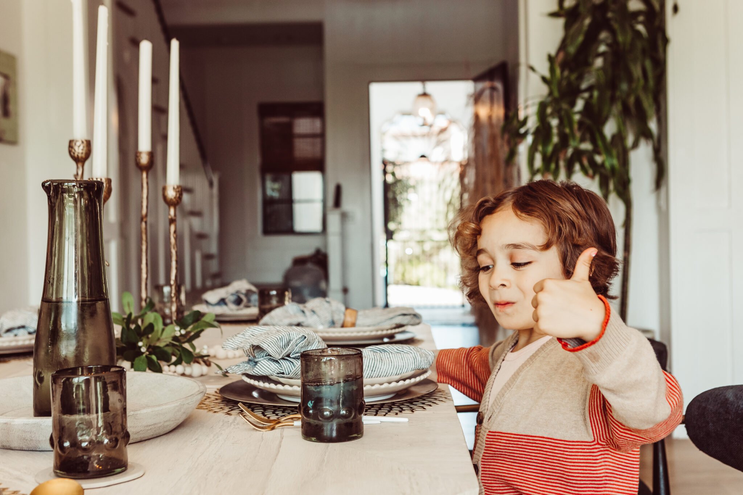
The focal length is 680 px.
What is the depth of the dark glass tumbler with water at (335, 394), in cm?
68.0
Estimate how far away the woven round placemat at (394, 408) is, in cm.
83.6
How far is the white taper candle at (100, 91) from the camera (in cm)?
116.2
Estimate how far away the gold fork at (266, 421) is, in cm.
74.0
